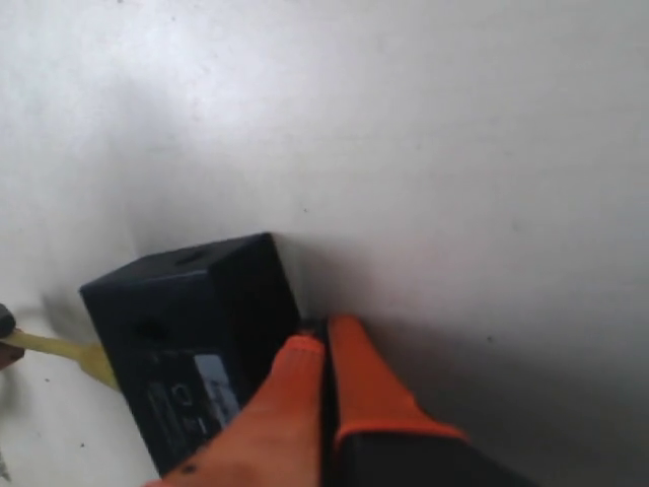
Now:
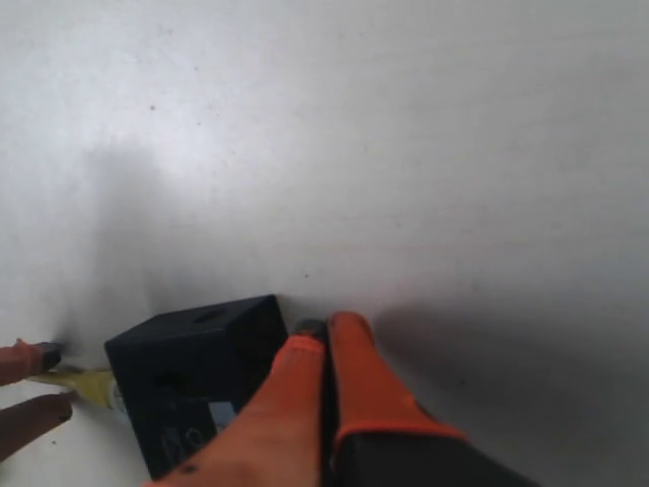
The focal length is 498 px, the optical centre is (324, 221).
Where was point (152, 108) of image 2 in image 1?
[121, 1]
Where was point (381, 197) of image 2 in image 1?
[400, 109]
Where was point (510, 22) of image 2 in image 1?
out of view
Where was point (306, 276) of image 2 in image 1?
[306, 211]
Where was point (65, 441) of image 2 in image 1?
[56, 384]
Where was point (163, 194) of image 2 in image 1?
[139, 111]
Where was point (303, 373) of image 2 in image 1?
on the gripper
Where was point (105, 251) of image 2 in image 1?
[81, 179]
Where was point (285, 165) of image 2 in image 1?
[280, 71]
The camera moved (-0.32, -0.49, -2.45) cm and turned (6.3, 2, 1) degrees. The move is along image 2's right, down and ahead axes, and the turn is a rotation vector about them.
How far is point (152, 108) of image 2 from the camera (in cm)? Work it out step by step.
Same point in image 1: (121, 1)
Lens distortion: small
Corrected for the turn = (121, 1) rotated by (-6.3, -2, -1) degrees = (106, 65)
Parallax in x = 106 - 152 = -46 px
Pixels from centre = 106 - 324 = -218 px
Depth = (focal length · move right - pixels from centre · move ahead) / parallax = (498 · (-0.32) - (-218) · (-2.45)) / (-46) = (-159.36 - 534.1) / (-46) = -693.46 / (-46) = 15.1 cm
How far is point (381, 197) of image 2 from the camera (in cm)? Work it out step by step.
Same point in image 1: (400, 109)
Lens distortion: small
Corrected for the turn = (400, 109) rotated by (-6.3, -2, -1) degrees = (380, 165)
Parallax in y = 165 - 197 = -32 px
Pixels from centre = 165 - 221 = -56 px
Depth = (focal length · move down - pixels from centre · move ahead) / parallax = (498 · (-0.49) - (-56) · (-2.45)) / (-32) = (-244.02 - 137.2) / (-32) = -381.22 / (-32) = 11.9 cm
